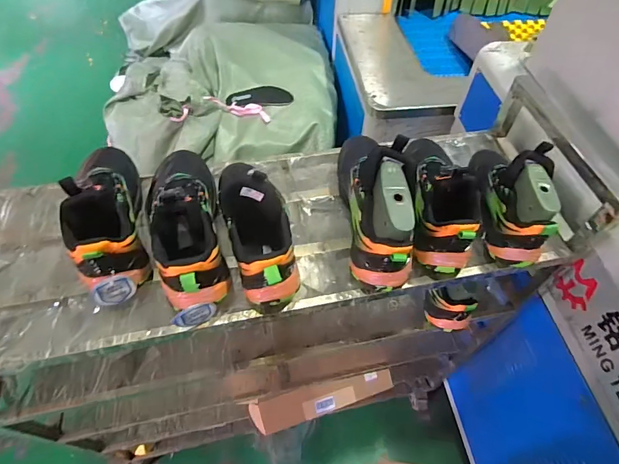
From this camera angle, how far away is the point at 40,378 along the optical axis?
707 mm

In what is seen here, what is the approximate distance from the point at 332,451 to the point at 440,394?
422mm

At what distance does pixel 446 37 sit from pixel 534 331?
98.8cm

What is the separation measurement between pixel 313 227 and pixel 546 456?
2.346 feet

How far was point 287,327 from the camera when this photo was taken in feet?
2.464

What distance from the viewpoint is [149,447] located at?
47.48 inches

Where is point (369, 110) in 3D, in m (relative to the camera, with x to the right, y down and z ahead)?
(0.166, -0.331, 1.077)

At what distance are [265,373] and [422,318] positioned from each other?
1.283 ft

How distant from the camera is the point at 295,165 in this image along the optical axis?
717mm

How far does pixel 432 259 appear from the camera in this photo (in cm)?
56.4

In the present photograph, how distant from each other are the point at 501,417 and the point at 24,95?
264.3 centimetres

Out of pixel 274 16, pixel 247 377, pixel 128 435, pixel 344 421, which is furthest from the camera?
pixel 274 16

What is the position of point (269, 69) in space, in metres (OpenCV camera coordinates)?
(-0.132, -0.555, 1.370)

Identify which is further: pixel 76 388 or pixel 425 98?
pixel 425 98

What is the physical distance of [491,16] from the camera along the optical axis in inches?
54.93

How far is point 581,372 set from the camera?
2.269 feet

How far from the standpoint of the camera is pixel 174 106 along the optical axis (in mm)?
1183

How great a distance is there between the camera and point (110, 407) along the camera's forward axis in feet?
2.841

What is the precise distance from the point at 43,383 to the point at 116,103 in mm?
1092

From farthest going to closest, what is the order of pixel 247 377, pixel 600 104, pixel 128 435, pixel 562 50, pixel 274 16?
pixel 274 16 > pixel 128 435 > pixel 247 377 > pixel 562 50 > pixel 600 104

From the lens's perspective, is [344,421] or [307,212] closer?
[307,212]

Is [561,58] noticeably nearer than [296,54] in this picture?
Yes

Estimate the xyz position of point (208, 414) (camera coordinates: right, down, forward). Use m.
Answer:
(-0.264, 0.487, 1.063)
